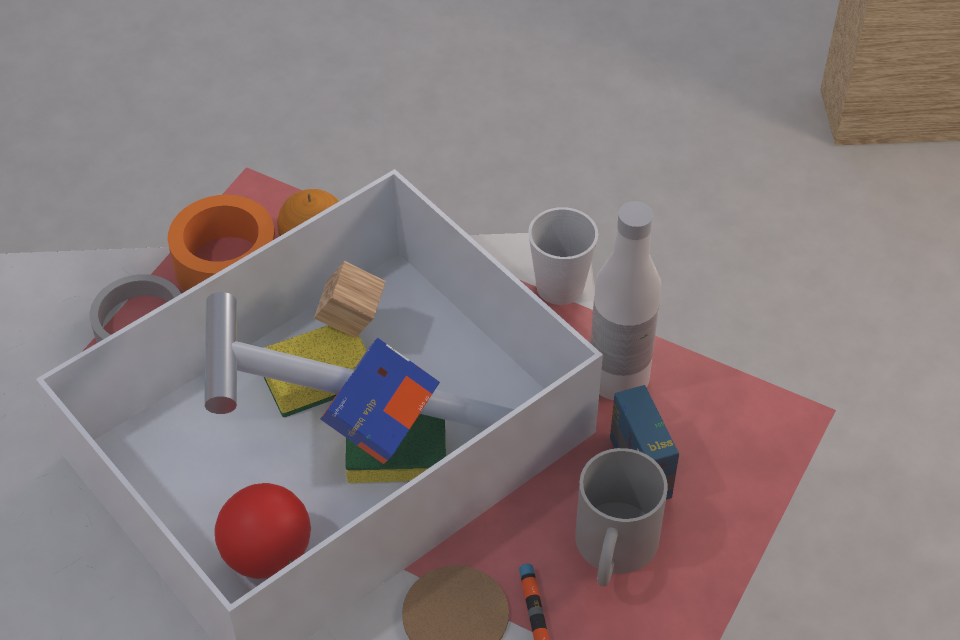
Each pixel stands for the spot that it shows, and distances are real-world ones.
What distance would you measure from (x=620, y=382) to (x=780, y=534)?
0.943 metres

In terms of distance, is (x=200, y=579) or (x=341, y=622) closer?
(x=200, y=579)

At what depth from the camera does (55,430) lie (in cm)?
147.9

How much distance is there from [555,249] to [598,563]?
35.4 centimetres

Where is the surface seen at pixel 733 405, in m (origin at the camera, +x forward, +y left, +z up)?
(1.552, -0.243, -0.082)

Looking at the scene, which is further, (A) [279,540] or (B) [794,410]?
(B) [794,410]

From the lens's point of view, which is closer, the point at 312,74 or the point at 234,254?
the point at 234,254

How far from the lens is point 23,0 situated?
3153 mm

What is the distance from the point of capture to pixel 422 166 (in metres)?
2.866

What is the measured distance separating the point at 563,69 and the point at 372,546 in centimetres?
179.6

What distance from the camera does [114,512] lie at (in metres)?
1.455

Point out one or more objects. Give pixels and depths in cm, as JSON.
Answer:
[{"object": "block", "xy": [349, 299], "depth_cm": 151.7}, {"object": "bottle", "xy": [627, 304], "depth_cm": 144.7}]

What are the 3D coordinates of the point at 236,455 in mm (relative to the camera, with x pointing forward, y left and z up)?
(1514, 227, -126)

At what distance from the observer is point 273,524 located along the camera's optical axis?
4.513 feet

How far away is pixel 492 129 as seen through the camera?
2.924m

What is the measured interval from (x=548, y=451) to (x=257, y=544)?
286mm

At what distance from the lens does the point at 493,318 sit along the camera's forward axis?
157.1 centimetres

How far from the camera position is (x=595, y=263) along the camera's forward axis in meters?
2.721
